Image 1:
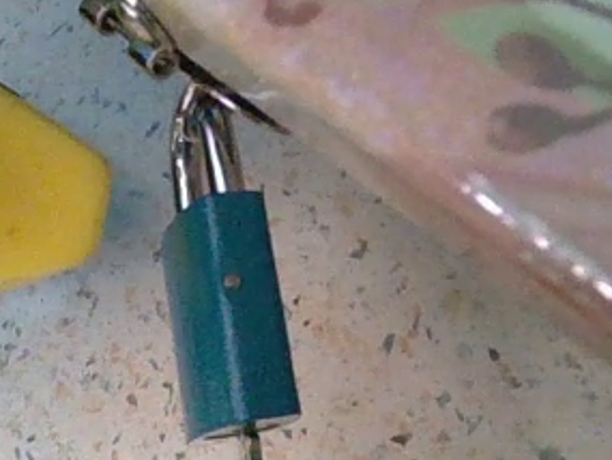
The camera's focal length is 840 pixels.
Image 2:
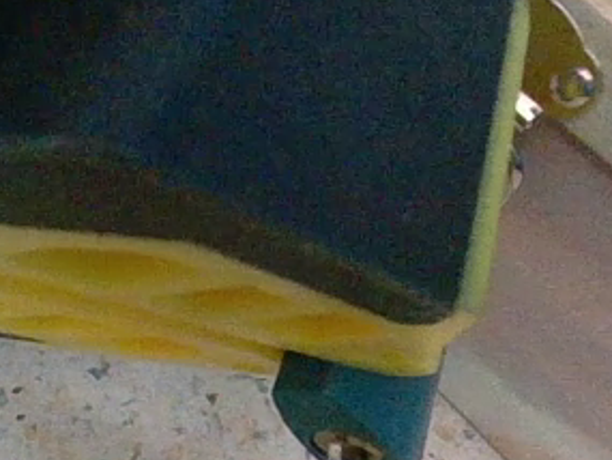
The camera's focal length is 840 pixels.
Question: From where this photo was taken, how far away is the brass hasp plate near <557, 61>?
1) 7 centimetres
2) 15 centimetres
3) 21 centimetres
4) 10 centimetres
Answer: 4

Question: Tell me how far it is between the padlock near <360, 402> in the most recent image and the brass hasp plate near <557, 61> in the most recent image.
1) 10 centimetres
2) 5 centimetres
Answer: 2

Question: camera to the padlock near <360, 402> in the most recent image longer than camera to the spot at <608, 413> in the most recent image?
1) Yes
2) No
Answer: 2

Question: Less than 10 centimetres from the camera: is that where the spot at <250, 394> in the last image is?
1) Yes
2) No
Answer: 2

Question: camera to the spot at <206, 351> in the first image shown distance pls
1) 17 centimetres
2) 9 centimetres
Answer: 2

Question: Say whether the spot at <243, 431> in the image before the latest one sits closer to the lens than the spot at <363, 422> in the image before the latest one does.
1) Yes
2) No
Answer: 1

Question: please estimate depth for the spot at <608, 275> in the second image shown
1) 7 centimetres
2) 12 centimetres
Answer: 2

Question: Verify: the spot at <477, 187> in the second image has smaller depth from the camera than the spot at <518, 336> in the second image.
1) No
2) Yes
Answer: 2

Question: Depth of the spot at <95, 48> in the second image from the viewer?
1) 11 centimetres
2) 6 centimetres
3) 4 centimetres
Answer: 3

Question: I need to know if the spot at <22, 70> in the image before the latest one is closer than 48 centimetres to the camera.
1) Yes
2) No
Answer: 1

